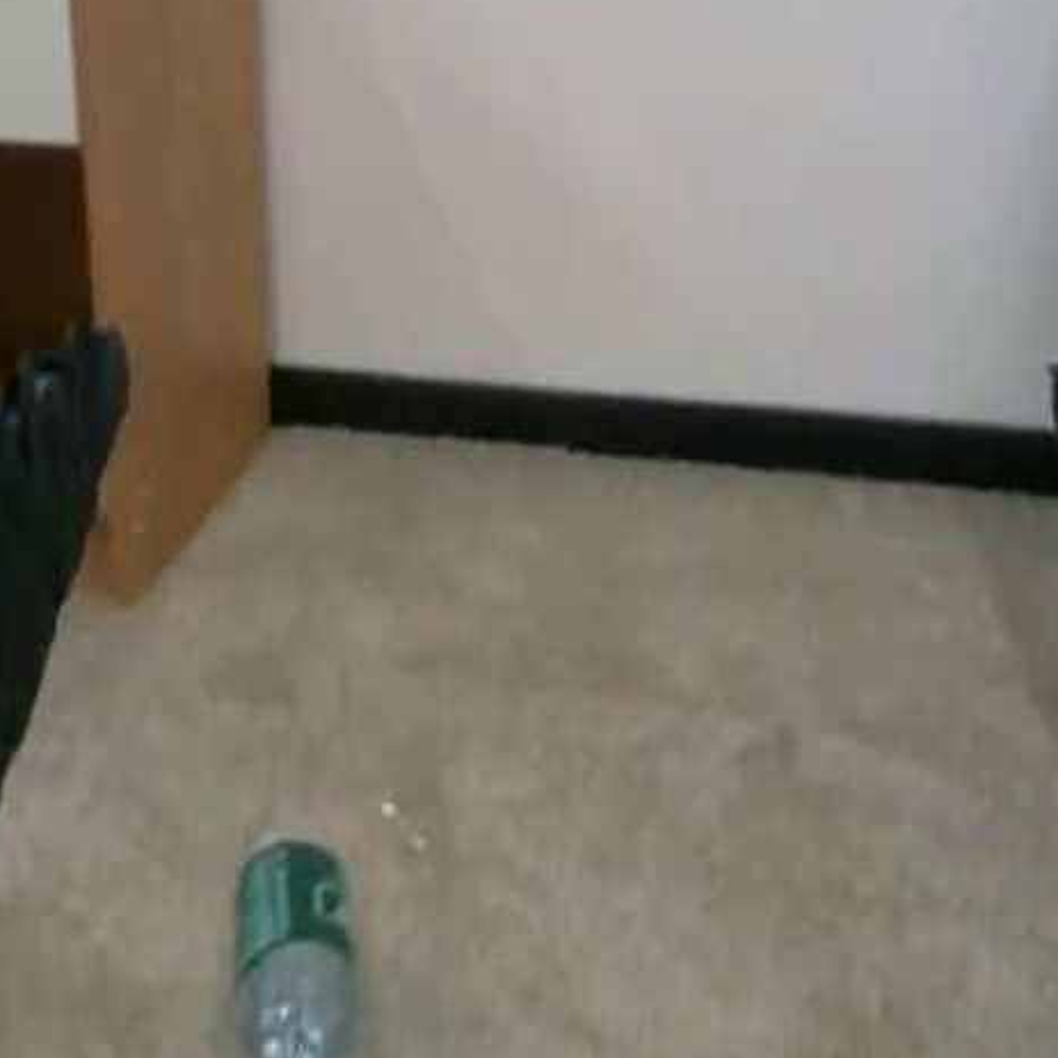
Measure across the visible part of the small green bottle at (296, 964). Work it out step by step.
True size ≈ 5.5 cm
Edge pixels: (234, 964), (353, 964)
Size in the image = 353 - 234 = 119 px
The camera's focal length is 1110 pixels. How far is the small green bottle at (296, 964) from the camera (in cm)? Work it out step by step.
Depth = focal length · true size / size in the image = 1110 · 5.5 / 119 = 51.3 cm
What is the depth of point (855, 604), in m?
0.891
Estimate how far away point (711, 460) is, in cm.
110.2
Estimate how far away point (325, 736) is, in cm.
74.6
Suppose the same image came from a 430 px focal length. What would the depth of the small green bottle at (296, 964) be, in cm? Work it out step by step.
Depth = focal length · true size / size in the image = 430 · 5.5 / 119 = 19.9 cm
